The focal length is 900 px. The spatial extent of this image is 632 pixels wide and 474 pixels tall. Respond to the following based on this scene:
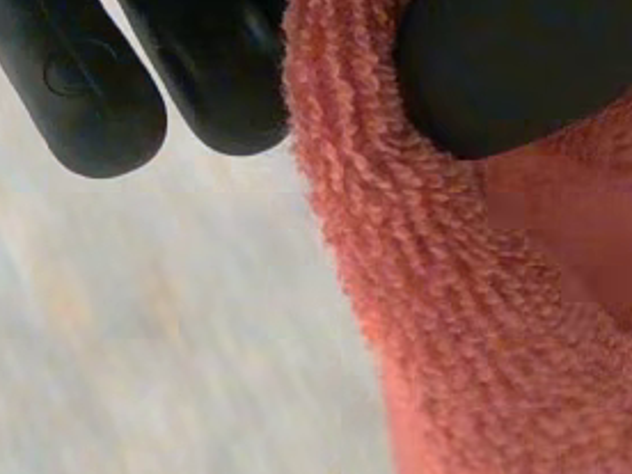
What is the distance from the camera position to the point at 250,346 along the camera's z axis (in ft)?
1.971

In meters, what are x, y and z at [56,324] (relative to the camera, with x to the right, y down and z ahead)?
(-0.171, 0.057, 0.605)

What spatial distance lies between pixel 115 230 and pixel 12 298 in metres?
0.081

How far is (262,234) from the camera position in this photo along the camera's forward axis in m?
0.611

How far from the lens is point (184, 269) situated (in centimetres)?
60.8

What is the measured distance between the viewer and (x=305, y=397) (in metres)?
0.596

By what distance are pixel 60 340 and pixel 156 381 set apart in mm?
70

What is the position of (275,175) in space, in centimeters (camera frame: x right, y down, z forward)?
(-2.7, -4.3, 61.7)

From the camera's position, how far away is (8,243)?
61.2 cm

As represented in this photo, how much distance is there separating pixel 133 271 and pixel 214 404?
0.103 meters

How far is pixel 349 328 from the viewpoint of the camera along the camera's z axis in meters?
0.603

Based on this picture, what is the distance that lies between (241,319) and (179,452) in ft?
0.304

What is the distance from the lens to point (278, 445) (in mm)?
592

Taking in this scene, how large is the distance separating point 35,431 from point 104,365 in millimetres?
60

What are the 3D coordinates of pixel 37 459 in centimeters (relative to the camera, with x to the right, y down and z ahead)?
(-17.8, 14.2, 59.3)

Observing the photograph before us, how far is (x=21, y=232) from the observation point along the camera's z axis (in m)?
0.613

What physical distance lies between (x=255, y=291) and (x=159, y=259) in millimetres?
68

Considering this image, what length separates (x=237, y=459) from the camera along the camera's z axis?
591 millimetres
